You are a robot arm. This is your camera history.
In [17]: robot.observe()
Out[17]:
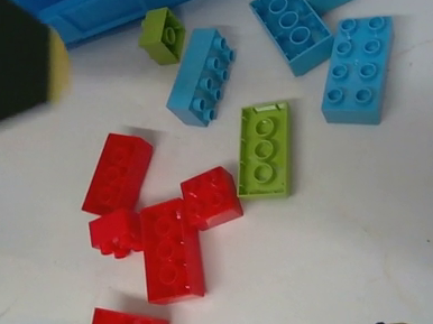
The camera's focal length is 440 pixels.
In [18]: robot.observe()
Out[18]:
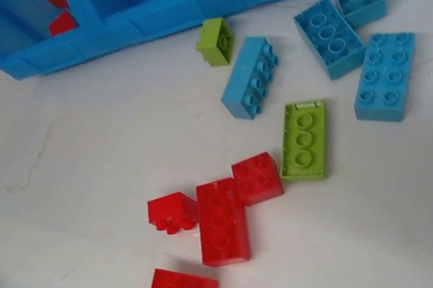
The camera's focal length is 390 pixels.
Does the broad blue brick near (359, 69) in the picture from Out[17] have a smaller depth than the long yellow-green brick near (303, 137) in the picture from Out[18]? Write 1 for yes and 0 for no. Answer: 1
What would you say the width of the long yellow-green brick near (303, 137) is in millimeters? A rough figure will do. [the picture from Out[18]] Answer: 34
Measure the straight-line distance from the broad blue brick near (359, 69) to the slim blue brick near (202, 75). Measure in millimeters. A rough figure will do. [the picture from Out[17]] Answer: 101
